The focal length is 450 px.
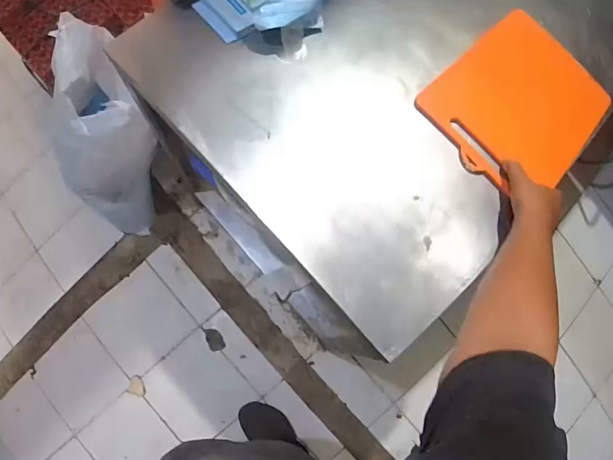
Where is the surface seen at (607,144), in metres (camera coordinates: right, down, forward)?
(1.239, -0.375, 1.502)

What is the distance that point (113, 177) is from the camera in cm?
107.3

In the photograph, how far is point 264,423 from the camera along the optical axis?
128.6 centimetres

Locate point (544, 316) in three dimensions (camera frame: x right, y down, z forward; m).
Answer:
(0.240, 0.081, 0.395)

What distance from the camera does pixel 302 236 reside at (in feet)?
1.913

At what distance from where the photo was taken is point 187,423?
4.177ft

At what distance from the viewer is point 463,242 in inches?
23.43

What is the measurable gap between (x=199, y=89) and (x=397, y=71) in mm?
304

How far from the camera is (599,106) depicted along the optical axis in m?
0.675

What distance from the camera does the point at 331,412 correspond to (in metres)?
1.326

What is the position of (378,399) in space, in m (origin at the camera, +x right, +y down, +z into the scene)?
(0.237, 0.534, 1.337)

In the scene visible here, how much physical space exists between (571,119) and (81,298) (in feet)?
4.813

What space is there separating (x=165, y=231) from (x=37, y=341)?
2.015ft

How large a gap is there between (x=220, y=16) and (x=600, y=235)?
1609 millimetres

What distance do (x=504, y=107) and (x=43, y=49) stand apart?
1.271 m

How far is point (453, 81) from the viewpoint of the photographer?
2.130 feet

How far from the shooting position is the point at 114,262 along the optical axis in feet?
4.591

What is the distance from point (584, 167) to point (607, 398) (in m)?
0.919
